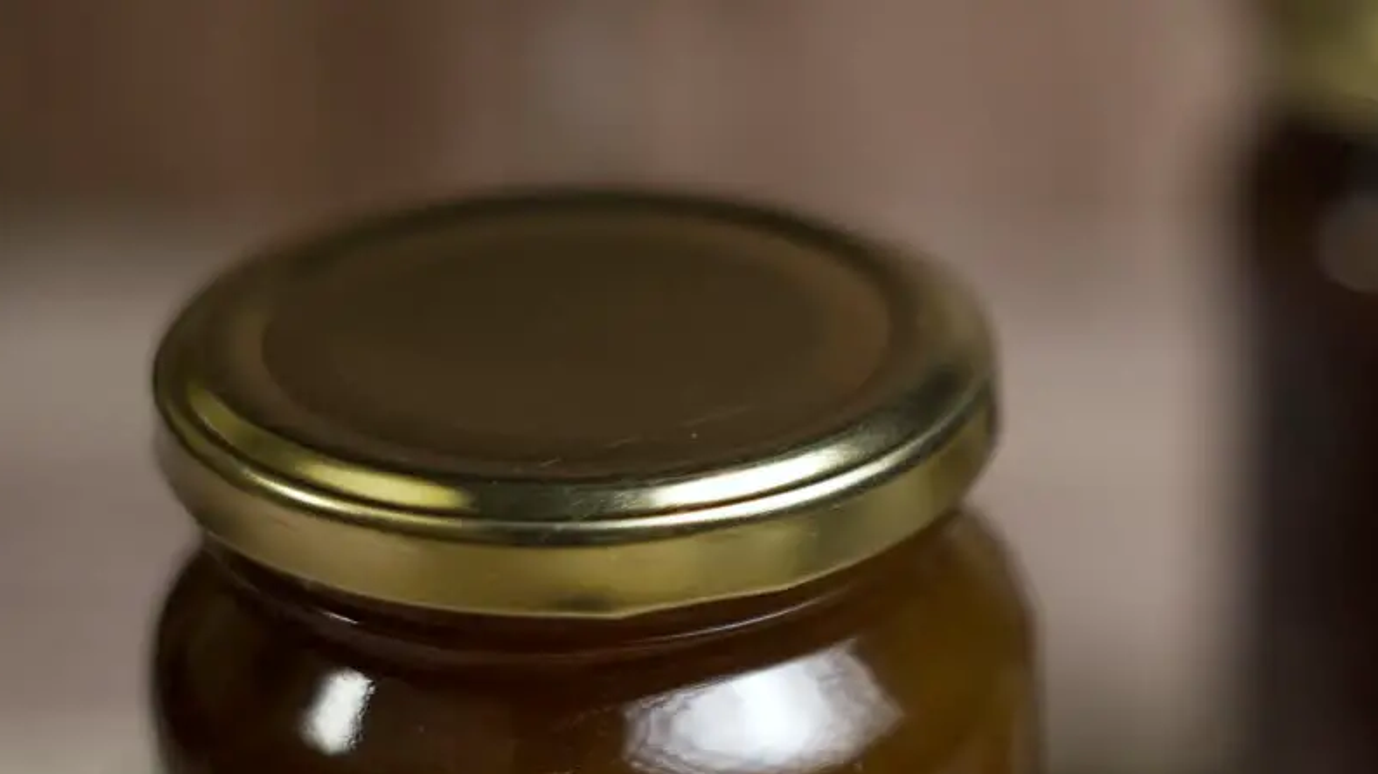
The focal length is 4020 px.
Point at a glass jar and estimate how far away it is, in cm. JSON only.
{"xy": [592, 736], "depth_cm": 32.7}
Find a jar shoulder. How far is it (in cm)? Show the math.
Position in the image: (608, 705)
Edges: (160, 719), (1026, 686)
Size in the image = sqrt((1026 - 160)^2 + (719 - 686)^2) = 867 px
True size ≈ 7.2 cm
Depth = focal length * true size / size in the image = 4020 * 7.2 / 867 = 33.4 cm
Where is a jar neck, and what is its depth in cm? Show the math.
Position in the image: (554, 627)
Edges: (233, 582), (913, 561)
Size in the image = sqrt((913 - 233)^2 + (582 - 561)^2) = 680 px
True size ≈ 5.5 cm
Depth = focal length * true size / size in the image = 4020 * 5.5 / 680 = 32.5 cm
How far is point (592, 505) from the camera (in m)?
0.317
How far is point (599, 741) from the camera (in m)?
0.327
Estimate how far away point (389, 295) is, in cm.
35.2
